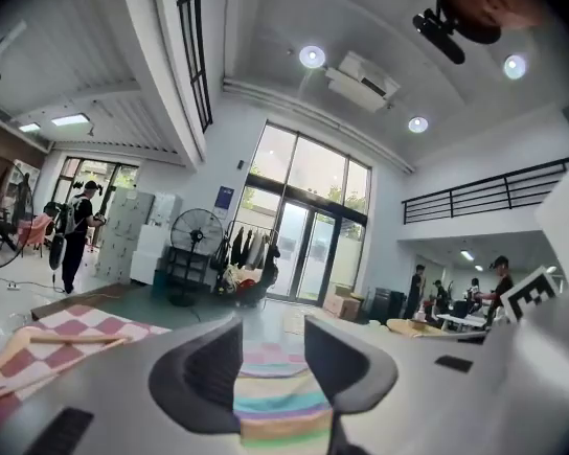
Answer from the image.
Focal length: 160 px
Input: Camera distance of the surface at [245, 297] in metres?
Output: 2.79 m.
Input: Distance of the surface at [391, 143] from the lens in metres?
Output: 4.40 m.
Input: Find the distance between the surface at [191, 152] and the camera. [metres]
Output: 2.48 m.
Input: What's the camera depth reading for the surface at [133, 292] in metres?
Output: 1.58 m.
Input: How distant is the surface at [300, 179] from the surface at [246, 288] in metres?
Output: 2.90 m.
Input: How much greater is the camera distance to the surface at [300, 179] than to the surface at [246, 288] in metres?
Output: 1.16 m.
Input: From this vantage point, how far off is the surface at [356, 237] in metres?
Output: 4.35 m.
